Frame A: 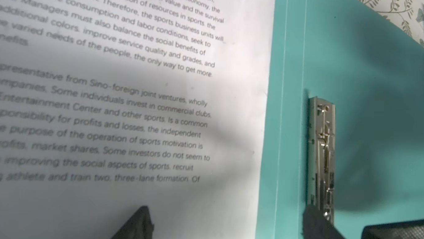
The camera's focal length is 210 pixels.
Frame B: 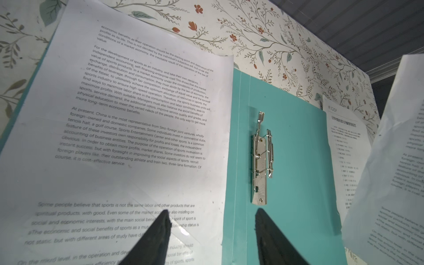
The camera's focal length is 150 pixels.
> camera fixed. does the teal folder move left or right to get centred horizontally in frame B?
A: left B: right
A
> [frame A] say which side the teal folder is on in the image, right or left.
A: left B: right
B
